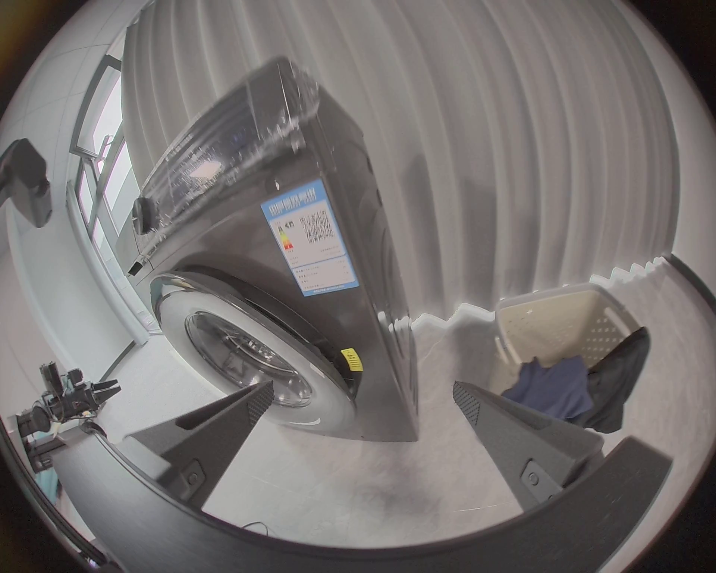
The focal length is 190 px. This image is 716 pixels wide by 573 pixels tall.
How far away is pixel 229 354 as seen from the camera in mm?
441

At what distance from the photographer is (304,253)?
18.8cm

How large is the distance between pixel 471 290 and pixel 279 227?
0.897m

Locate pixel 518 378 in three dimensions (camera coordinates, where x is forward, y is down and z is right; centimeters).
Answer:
(26.0, 16.1, 27.9)

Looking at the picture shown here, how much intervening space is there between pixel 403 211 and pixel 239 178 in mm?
649

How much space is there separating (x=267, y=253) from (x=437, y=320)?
0.873 m

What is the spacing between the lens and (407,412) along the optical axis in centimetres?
35.4

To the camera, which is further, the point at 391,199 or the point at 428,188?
the point at 391,199

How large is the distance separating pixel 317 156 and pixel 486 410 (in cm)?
20.0

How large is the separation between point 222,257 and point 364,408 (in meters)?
0.376

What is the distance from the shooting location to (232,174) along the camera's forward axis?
14.3 centimetres

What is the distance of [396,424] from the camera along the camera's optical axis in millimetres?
399

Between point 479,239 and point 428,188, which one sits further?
point 479,239

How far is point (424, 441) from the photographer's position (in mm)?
486

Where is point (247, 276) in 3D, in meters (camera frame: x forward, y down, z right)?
(0.219, -0.012, -0.136)

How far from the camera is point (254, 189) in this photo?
0.156 metres

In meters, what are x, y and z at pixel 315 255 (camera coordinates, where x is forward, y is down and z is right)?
(0.187, -0.030, -0.042)

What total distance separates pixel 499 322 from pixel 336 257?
16.02 inches

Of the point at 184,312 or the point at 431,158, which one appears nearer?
the point at 184,312

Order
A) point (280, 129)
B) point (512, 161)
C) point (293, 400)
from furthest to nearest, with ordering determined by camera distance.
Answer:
point (512, 161) > point (293, 400) > point (280, 129)

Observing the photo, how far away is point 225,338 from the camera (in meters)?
0.441

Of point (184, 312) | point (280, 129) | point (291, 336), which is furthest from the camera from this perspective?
point (184, 312)

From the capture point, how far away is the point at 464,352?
70.7 centimetres
